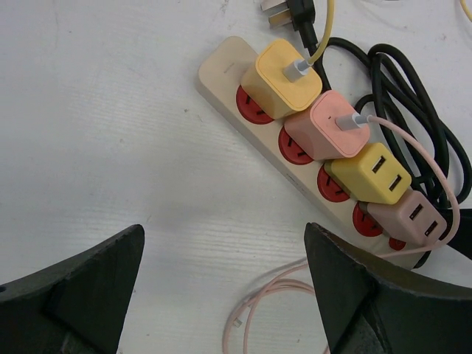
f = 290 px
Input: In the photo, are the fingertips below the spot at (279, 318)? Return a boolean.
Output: False.
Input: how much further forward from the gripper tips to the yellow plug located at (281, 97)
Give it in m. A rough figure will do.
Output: About 0.07 meters along the axis.
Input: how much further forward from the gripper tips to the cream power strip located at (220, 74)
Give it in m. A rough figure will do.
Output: About 0.12 meters along the axis.
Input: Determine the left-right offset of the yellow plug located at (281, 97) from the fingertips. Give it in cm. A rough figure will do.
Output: 3 centimeters right, approximately.
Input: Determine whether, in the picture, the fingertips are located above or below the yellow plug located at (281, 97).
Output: In the picture, the fingertips are below the yellow plug located at (281, 97).
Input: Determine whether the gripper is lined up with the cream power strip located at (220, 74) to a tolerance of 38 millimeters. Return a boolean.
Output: true
